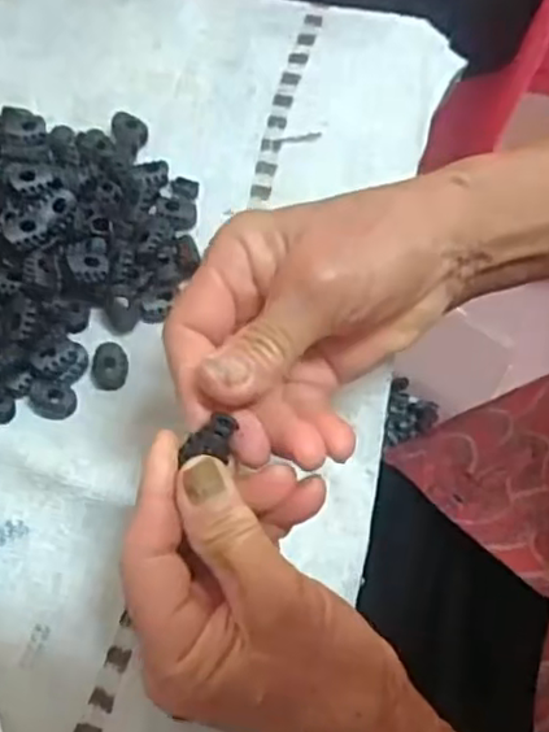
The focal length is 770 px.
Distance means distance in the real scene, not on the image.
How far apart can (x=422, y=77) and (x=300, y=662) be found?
38.7cm

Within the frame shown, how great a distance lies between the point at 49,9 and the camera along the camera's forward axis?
0.512 metres

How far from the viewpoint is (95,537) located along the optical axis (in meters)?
0.327

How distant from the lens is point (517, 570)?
14.87 inches

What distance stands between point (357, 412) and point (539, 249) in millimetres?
103

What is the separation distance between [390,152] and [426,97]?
0.046 meters

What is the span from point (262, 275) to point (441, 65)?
0.290 meters

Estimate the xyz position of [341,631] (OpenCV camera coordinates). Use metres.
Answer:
(0.022, 0.086, 0.243)

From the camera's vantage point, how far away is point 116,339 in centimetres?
38.8

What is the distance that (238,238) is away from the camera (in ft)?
0.983

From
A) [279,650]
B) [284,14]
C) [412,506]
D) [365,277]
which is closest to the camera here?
[279,650]

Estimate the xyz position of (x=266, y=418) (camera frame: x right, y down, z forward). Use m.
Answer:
(-0.004, 0.020, 0.288)

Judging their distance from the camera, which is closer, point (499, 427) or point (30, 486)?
point (30, 486)

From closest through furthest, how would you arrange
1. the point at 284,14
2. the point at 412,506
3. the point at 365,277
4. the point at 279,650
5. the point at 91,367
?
the point at 279,650
the point at 365,277
the point at 91,367
the point at 412,506
the point at 284,14

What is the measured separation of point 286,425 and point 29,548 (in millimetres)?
132

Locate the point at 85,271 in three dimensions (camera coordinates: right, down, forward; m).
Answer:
(-0.093, -0.045, 0.379)

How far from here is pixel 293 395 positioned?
1.002 ft

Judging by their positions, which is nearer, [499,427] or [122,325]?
[122,325]

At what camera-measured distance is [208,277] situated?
296 mm

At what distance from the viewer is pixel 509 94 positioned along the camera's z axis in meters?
0.818

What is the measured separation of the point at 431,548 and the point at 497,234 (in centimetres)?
19.5

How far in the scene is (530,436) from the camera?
17.88 inches
